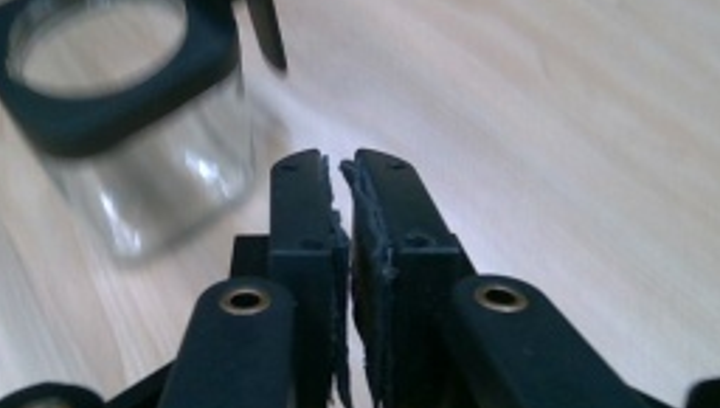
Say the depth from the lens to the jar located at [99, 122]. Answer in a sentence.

The camera depth at the jar located at [99, 122] is 16.1 centimetres.

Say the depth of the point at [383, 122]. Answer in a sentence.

The camera depth at the point at [383, 122] is 27.5 centimetres.

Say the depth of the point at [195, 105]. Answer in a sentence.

The camera depth at the point at [195, 105] is 17.8 centimetres.

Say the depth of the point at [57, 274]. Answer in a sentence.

The camera depth at the point at [57, 274] is 22.5 centimetres.

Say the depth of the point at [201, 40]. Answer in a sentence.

The camera depth at the point at [201, 40] is 17.7 centimetres.

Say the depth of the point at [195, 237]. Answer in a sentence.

The camera depth at the point at [195, 237] is 23.8 centimetres.

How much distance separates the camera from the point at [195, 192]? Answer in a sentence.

The distance between the lens and the point at [195, 192] is 24.9 centimetres.

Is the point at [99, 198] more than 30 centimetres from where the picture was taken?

no

